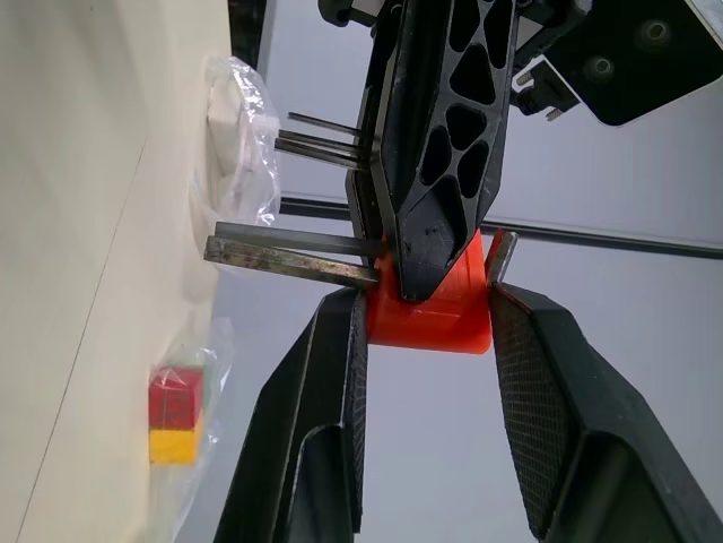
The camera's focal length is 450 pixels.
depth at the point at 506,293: 8.6 cm
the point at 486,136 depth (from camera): 9.3 cm
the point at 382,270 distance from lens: 9.4 cm
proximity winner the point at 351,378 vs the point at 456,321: the point at 351,378
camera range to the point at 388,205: 9.1 cm
